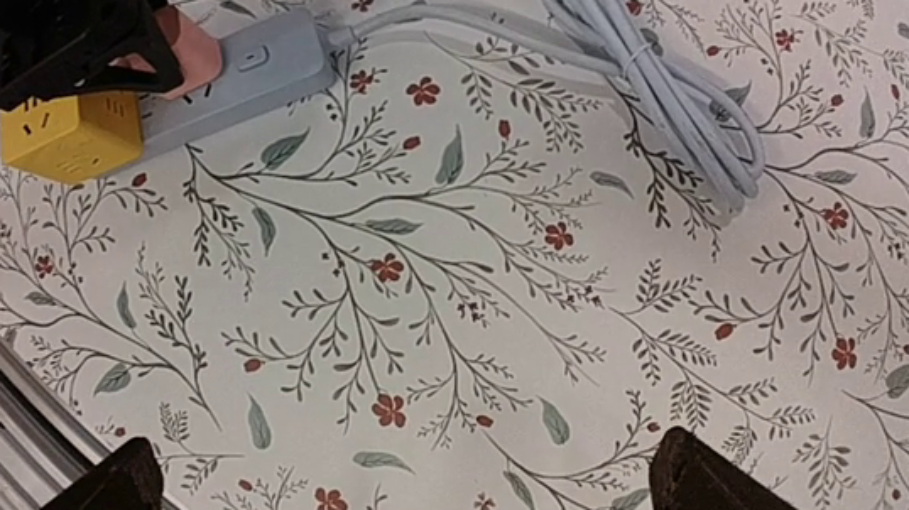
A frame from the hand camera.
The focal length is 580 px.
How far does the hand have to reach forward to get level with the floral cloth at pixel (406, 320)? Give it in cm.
16.7

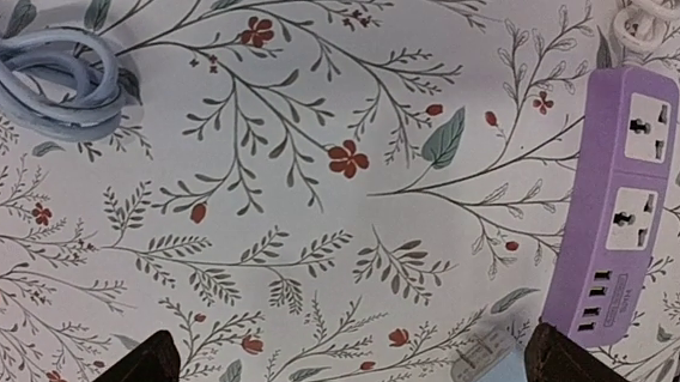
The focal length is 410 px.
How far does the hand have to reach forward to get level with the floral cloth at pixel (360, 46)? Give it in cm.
13.3

